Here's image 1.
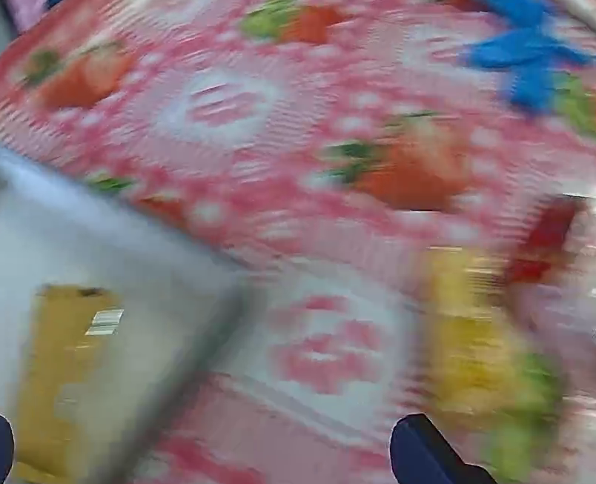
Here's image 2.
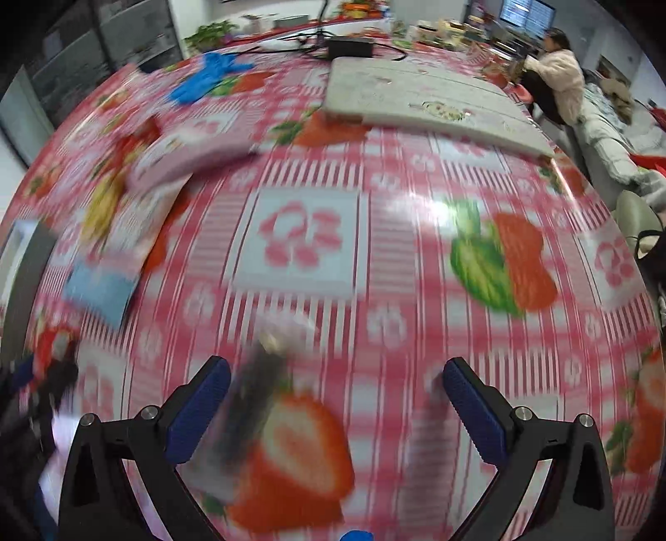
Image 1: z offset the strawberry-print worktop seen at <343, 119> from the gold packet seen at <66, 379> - 9.9 cm.
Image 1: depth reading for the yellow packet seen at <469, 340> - 17.6 cm.
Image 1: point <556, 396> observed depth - 17.3 cm.
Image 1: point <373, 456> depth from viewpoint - 16.5 cm.
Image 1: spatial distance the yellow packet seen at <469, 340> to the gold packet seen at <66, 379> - 17.0 cm.
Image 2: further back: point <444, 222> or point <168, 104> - Point <168, 104>.
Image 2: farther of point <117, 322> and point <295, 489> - Point <117, 322>.
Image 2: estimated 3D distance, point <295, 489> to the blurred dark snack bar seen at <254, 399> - 4.7 cm.
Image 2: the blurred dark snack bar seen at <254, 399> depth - 10.4 cm.
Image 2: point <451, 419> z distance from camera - 10.0 cm.
